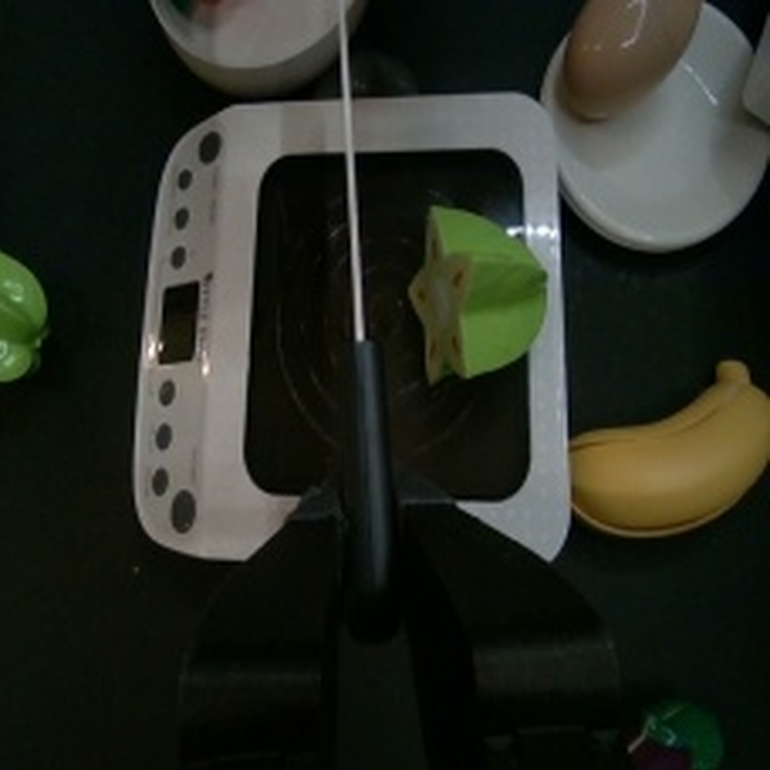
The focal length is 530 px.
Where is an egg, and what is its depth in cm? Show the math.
Pixel: (633, 42)
Edges: (565, 60), (673, 60)
Size in pixels = 673 - 565 = 108 px
Actual size ≈ 4.4 cm
Depth = focal length × actual size / size in pixels = 530 × 4.4 / 108 = 21.6 cm
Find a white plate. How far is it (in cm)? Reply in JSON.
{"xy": [690, 187], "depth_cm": 23.7}
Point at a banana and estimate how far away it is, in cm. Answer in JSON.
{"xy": [660, 457], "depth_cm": 20.1}
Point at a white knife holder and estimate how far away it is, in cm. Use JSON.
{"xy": [197, 322], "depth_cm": 22.8}
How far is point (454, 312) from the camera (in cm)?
17.8
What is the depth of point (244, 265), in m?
0.227
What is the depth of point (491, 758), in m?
0.071
